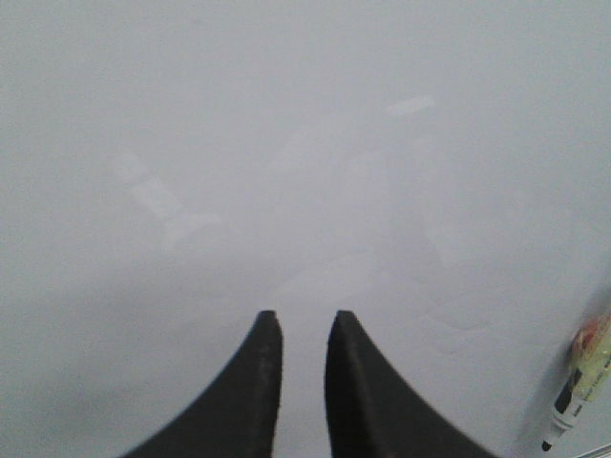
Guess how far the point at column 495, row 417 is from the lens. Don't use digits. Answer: Twenty-eight centimetres.
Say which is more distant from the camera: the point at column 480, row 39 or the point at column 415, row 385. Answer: The point at column 415, row 385.
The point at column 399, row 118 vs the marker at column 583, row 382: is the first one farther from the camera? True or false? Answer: False.
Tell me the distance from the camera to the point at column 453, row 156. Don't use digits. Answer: Twenty-one centimetres.
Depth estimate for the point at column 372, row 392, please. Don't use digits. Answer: Eight centimetres.
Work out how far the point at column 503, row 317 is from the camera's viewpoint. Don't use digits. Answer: Twenty-five centimetres.
